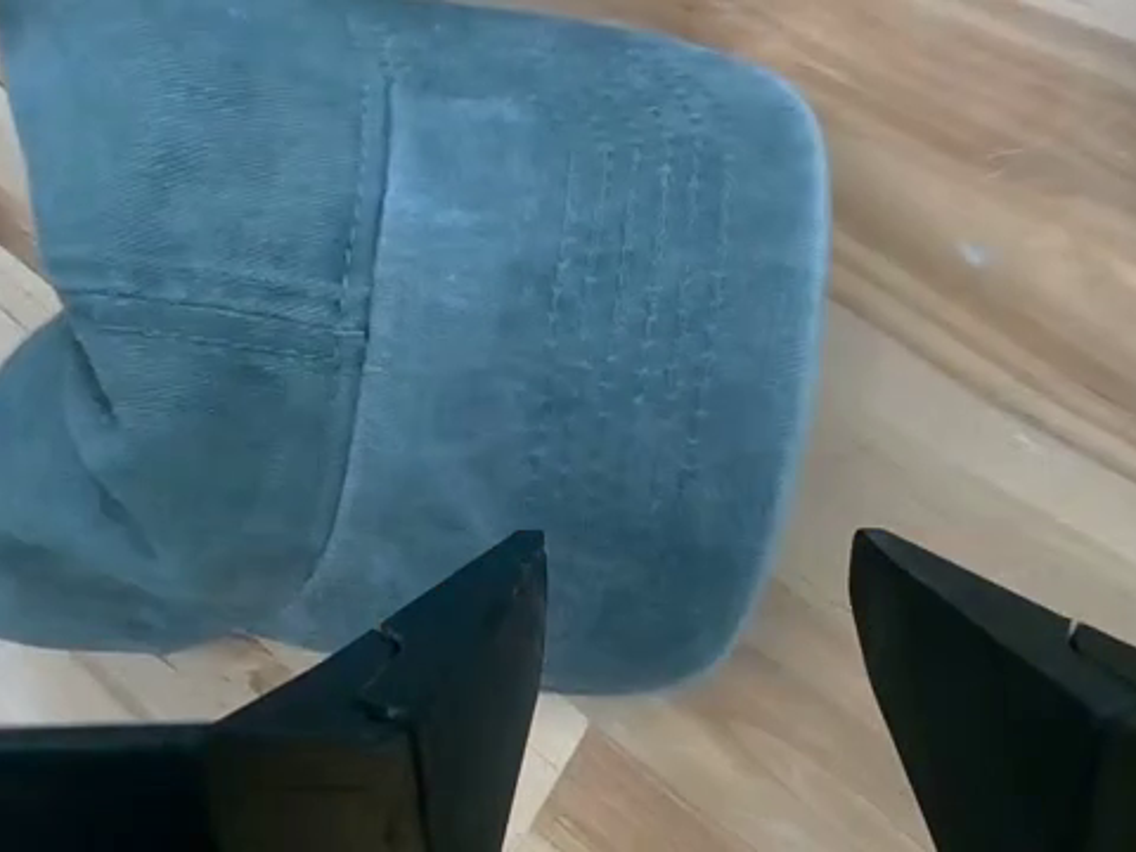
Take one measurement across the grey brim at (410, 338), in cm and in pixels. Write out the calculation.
True size ~ 12.2 cm
Opposite edges: (65, 308), (813, 375)
Apparent size = sqrt((813 - 65)**2 + (375 - 308)**2) = 751 px
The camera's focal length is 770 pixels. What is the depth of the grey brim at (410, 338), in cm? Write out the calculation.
Depth = focal length * true size / apparent size = 770 * 12.2 / 751 = 12.5 cm
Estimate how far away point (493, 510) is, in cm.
13.0
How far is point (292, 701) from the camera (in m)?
0.060
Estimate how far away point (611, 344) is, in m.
0.124
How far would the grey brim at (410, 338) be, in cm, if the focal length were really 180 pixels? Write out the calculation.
Depth = focal length * true size / apparent size = 180 * 12.2 / 751 = 2.9 cm
